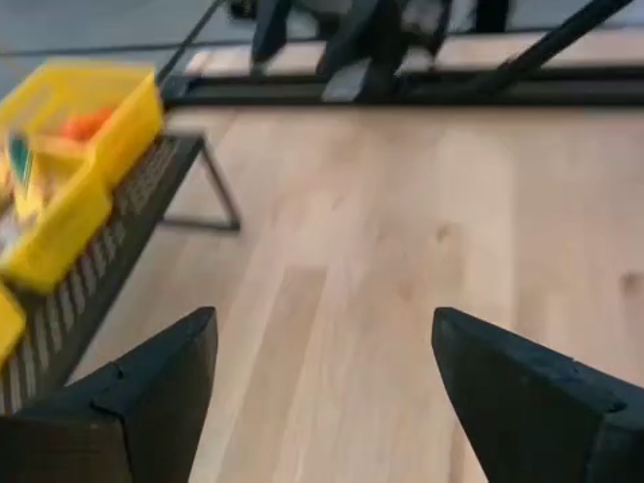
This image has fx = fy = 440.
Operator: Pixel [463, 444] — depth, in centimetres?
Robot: 36.2 centimetres
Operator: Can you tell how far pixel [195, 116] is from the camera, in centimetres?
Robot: 70.4 centimetres
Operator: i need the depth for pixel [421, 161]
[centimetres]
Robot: 57.0 centimetres
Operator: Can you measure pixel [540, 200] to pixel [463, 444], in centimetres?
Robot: 28.7 centimetres
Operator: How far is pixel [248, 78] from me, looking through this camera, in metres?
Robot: 0.723 metres
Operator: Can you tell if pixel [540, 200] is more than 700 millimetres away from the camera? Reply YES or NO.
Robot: NO
